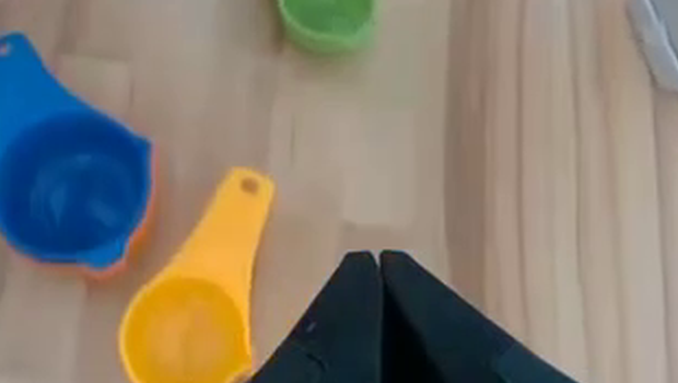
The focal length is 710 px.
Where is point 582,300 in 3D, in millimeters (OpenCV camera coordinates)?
(150, 67, 445)

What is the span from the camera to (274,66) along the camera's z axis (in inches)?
17.81

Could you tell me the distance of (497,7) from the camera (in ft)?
1.615

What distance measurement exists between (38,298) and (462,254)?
0.817 feet

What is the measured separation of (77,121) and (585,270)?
0.316 m

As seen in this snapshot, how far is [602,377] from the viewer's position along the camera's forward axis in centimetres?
43.5

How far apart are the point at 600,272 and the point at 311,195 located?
0.188 meters

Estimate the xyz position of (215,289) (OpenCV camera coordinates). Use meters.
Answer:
(-0.066, 0.052, 0.378)

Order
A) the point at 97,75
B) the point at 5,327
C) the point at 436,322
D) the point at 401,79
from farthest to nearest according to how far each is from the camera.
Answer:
the point at 401,79
the point at 97,75
the point at 5,327
the point at 436,322

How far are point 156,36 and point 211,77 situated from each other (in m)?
0.045

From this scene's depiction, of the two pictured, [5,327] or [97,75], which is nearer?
[5,327]

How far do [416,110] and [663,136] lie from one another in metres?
0.173

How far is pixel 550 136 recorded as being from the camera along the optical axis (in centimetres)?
47.2

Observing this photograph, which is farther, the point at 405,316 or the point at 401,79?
the point at 401,79

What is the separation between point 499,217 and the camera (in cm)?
45.1

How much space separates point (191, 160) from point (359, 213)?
4.22 inches

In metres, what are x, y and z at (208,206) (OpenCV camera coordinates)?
(-0.078, 0.009, 0.422)

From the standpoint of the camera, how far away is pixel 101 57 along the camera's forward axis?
0.435 m

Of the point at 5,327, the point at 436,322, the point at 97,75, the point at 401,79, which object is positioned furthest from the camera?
the point at 401,79

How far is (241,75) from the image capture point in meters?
0.447

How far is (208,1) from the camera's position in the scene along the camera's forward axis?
1.500ft

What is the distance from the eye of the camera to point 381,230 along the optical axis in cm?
43.5

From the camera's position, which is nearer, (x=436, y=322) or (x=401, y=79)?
(x=436, y=322)
